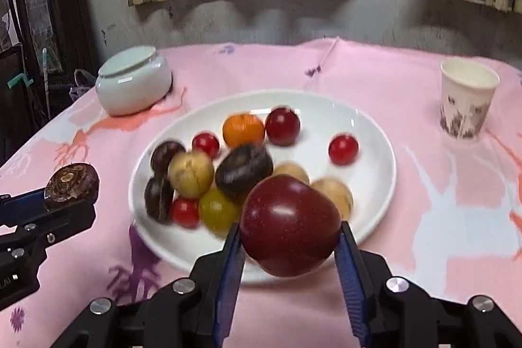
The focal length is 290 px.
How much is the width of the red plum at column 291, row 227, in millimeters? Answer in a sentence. The real width of the red plum at column 291, row 227 is roughly 38 mm.
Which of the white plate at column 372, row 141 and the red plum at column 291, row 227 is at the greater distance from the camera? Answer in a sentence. Measured from the camera, the farther of the white plate at column 372, row 141 and the red plum at column 291, row 227 is the white plate.
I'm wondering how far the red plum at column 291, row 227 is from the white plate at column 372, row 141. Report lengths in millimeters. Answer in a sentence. The estimated distance from the red plum at column 291, row 227 to the white plate at column 372, row 141 is 209 mm.
